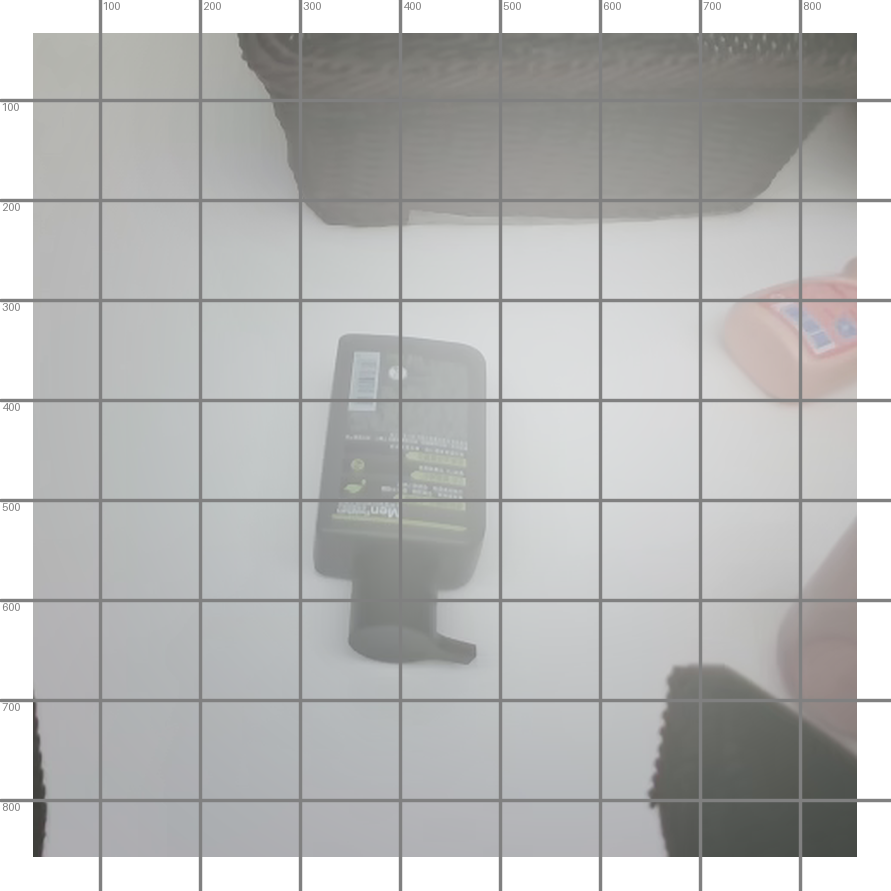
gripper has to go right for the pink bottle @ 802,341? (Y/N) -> Y
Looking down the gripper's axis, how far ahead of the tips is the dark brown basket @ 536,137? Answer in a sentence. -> Along the gripper's pointing direction, the dark brown basket @ 536,137 lies ahead of the fingertips by 389 mm.
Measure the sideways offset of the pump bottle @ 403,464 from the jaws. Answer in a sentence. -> The horizontal offset in the image from the tool tip to the pump bottle @ 403,464 is 30 mm to the right.
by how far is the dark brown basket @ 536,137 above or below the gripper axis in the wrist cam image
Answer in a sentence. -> For the arm to point straight at the dark brown basket @ 536,137, its up/down shift in the gripper's own frame is 21 mm up.
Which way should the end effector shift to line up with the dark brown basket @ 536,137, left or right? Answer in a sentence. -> To bring the tool in line with the dark brown basket @ 536,137, nudge it right.
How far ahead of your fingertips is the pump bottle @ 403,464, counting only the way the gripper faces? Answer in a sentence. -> The approach-axis offset between the TCP and the pump bottle @ 403,464 is 267 mm.
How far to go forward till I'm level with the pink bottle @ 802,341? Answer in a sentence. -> Along the gripper's pointing direction, the pink bottle @ 802,341 lies ahead of the fingertips by 325 mm.
